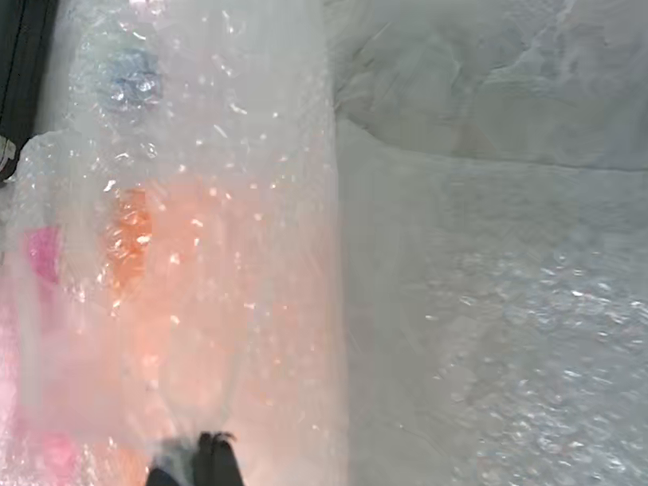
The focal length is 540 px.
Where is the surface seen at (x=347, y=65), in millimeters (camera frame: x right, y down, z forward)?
(14, -106, 349)

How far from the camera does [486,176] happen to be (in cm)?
30.0

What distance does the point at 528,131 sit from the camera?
30.5cm

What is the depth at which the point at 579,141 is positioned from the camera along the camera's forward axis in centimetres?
29.9

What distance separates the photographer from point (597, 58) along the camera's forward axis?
309 mm

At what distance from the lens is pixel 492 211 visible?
0.967 ft

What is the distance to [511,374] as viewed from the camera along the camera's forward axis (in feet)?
0.896

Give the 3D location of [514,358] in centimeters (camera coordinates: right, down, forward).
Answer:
(7.8, 4.5, 27.5)

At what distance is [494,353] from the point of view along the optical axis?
0.910 ft

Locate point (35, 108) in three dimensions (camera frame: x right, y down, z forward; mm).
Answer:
(-251, -109, 419)

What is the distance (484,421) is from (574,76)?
167 mm

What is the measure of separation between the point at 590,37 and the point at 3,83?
1.317 ft

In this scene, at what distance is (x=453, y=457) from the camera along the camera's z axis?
269mm

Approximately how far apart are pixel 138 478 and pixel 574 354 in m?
0.188

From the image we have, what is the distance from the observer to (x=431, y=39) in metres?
0.338
